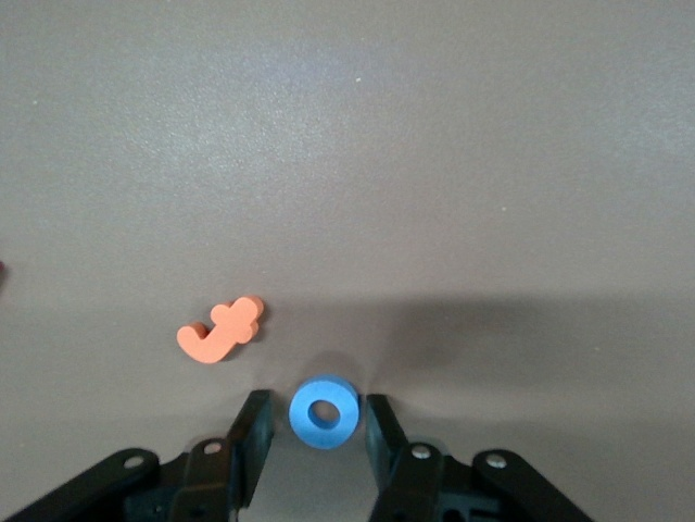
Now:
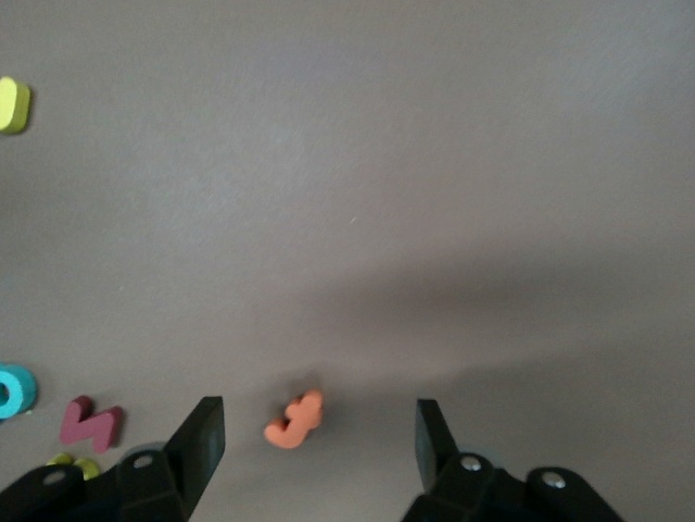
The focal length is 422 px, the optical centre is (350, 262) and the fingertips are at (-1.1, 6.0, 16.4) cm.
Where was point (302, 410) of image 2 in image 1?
[233, 316]
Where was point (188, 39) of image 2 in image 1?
out of view
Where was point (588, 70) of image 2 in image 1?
out of view
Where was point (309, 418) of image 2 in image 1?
[239, 329]
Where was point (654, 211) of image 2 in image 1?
out of view
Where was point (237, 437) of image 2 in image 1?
[142, 333]
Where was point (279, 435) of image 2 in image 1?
[196, 343]
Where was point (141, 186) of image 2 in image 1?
out of view
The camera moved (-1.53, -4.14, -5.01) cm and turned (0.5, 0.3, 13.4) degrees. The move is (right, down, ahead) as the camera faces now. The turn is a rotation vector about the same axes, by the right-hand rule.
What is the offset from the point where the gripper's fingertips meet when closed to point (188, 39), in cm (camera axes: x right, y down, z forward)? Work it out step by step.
Same point in image 1: out of view, so can't triangulate
Depth by eye ≈ 19.6 cm
Right of the camera ≈ -7.6 cm
Down from the camera ≈ -10.5 cm
Offset = (right, down, depth) - fingertips = (-7.6, -10.5, 19.6) - (-1.1, 6.0, 16.4) = (-6.5, -16.5, 3.2) cm
Would the fingertips close on that exact spot? no
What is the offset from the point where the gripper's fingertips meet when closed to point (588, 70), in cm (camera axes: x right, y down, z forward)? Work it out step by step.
Same point in image 1: out of view, so can't triangulate
Depth by eye ≈ 19.1 cm
Right of the camera ≈ 10.9 cm
Down from the camera ≈ -8.8 cm
Offset = (right, down, depth) - fingertips = (10.9, -8.8, 19.1) - (-1.1, 6.0, 16.4) = (12.0, -14.8, 2.7) cm
Would the fingertips close on that exact spot? no
